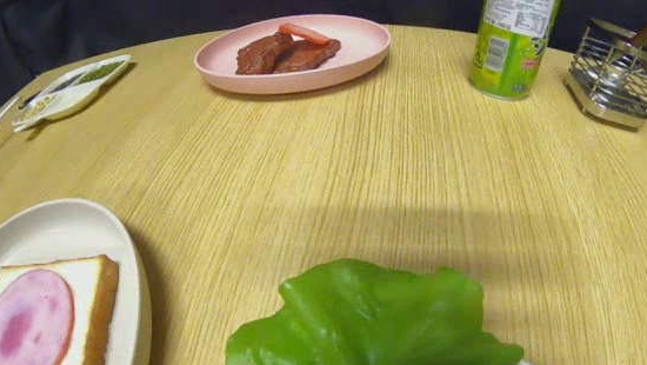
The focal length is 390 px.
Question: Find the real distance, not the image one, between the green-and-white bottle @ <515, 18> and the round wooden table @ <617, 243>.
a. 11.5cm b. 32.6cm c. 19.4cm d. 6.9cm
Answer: c.

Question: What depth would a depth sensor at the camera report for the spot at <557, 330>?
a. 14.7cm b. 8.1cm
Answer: a.

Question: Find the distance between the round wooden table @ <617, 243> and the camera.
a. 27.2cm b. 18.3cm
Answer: b.

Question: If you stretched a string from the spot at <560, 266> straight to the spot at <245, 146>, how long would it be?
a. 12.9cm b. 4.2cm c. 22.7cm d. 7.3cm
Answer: c.

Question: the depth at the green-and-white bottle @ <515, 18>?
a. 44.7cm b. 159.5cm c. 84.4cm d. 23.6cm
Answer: d.

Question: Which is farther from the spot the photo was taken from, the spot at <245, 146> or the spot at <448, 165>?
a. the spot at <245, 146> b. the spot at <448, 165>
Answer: a.

